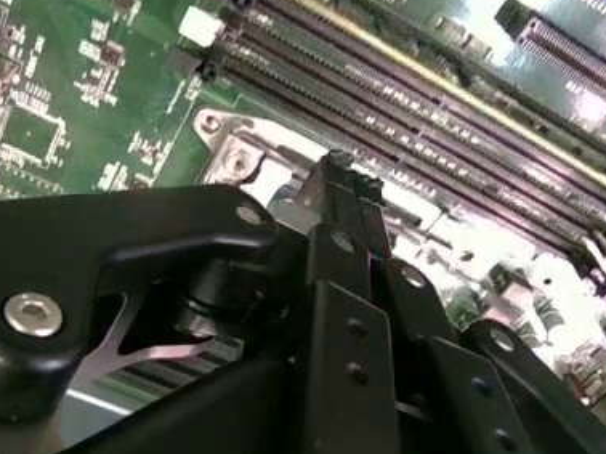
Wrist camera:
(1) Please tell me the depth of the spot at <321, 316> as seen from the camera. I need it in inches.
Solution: 3.6 in
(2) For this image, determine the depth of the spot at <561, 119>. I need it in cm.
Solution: 18.5 cm
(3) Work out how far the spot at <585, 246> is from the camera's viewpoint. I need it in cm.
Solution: 20.7 cm
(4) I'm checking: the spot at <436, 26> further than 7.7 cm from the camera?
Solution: Yes
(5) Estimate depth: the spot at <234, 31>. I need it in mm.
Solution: 164 mm
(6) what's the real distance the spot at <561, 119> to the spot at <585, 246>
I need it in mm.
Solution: 46 mm
